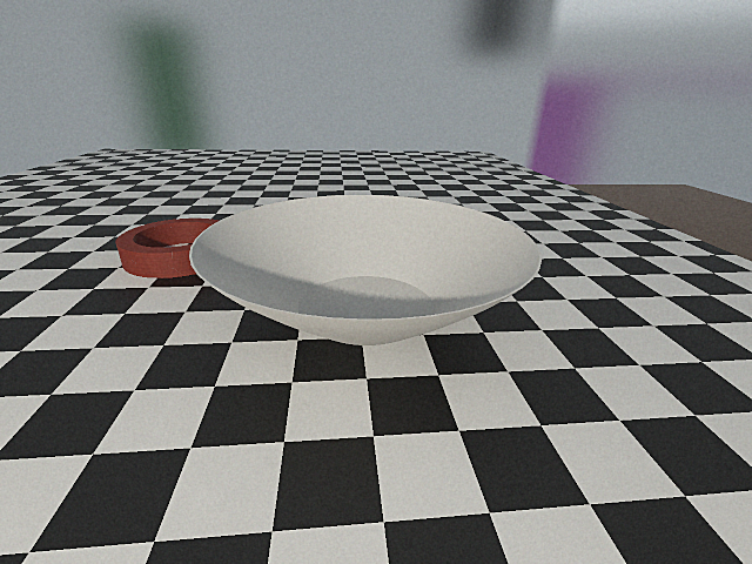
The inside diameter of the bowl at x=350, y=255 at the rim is 9.1in.
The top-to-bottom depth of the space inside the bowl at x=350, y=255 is 2.3in.
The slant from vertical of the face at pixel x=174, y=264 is 0 deg.
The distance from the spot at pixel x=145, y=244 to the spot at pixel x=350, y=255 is 8.5in.
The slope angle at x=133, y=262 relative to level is 90 deg.
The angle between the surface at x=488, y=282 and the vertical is 49 deg.
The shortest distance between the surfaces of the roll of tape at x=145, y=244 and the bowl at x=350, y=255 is 2.4in.
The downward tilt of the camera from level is 26 deg.
